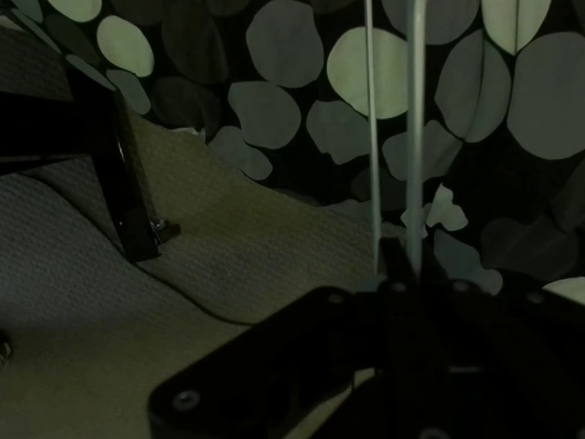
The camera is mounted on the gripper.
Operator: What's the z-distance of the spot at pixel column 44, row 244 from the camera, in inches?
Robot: 48.8 inches
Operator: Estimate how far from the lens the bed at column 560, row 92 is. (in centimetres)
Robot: 34.4 centimetres
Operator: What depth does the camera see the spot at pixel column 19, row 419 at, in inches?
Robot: 53.5 inches
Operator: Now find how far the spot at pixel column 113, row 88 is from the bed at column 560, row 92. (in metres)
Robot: 0.438 metres
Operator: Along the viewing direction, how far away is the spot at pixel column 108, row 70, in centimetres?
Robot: 44.5 centimetres
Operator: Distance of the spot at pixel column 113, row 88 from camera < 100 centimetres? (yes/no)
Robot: yes
